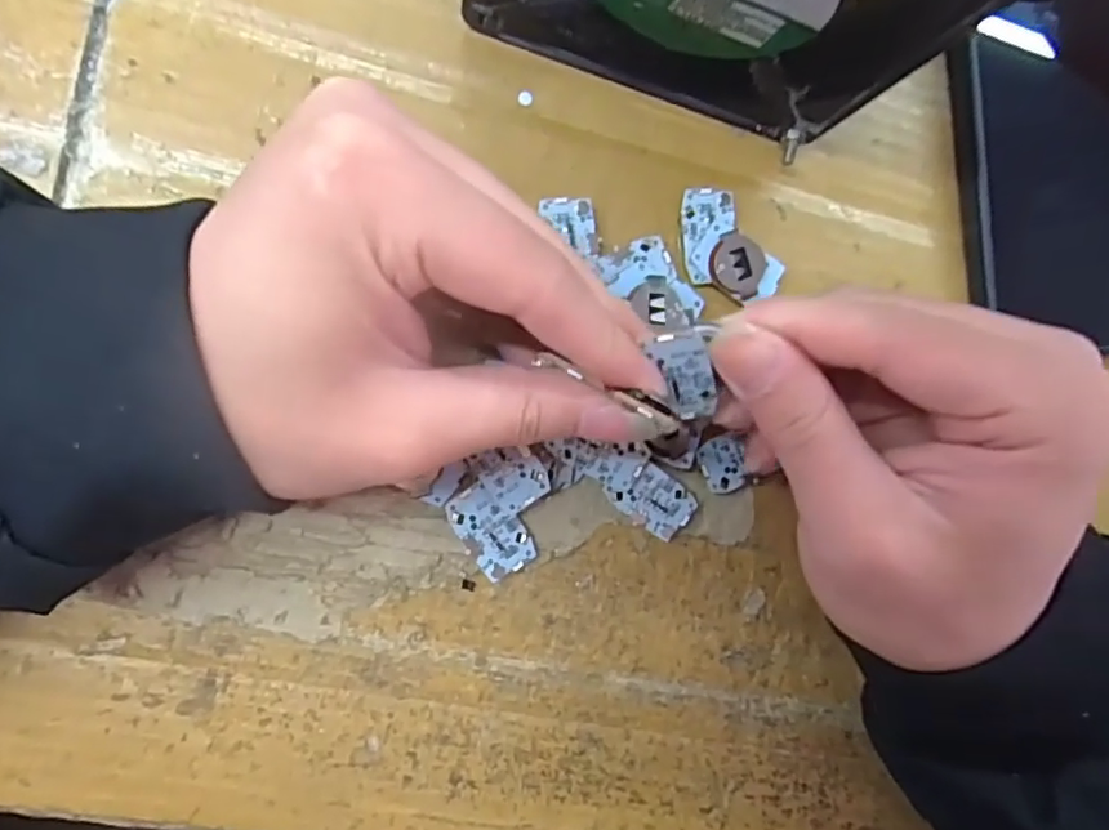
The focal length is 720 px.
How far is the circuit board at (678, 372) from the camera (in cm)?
17.6
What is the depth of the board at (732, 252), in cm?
23.1
